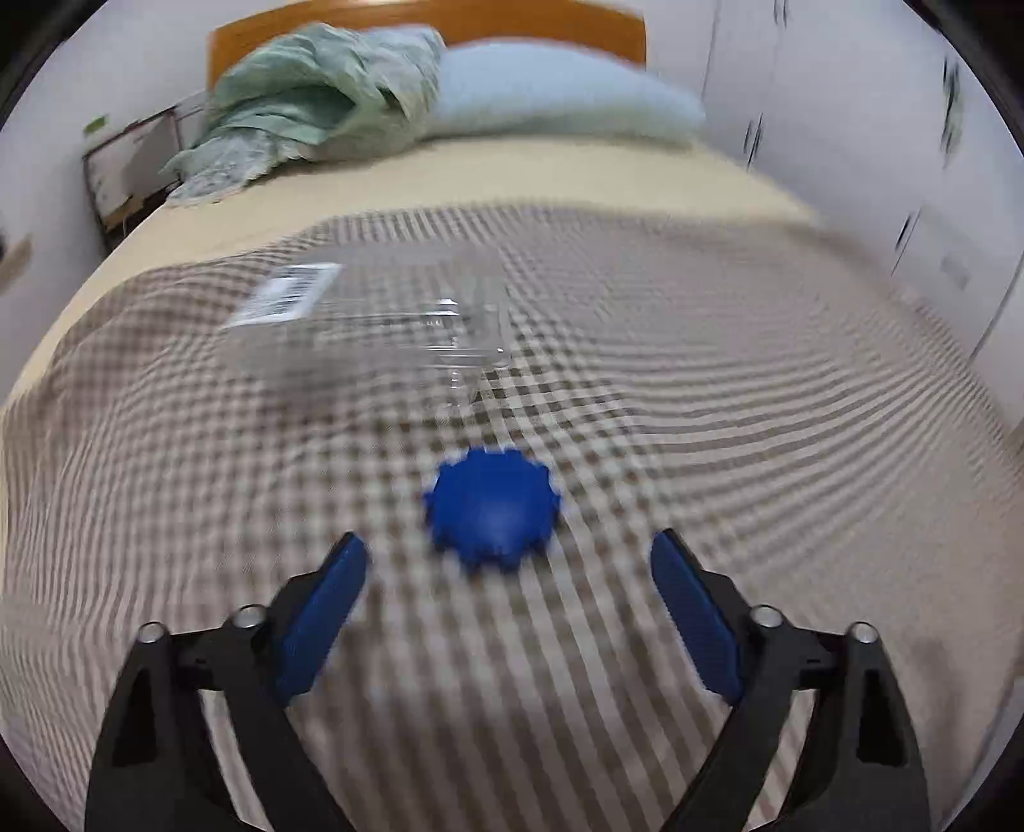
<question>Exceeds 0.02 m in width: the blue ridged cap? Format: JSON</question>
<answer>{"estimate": true}</answer>
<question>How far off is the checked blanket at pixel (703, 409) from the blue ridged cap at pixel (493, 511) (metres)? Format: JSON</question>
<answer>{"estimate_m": 0.146}</answer>
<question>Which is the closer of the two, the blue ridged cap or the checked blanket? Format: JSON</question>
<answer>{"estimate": "blue ridged cap"}</answer>
